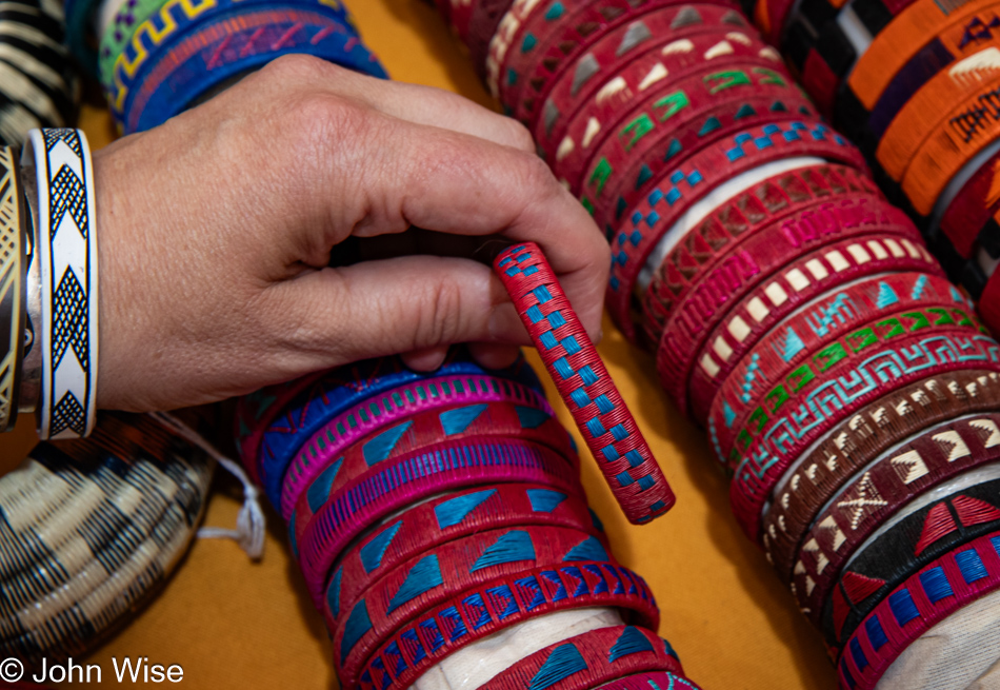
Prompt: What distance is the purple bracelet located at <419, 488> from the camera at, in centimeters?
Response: 27.5

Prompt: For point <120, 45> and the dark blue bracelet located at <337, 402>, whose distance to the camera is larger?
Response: point <120, 45>

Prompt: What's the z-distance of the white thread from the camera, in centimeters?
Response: 32.9

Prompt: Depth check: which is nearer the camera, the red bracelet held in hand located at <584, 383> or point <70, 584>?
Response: red bracelet held in hand located at <584, 383>

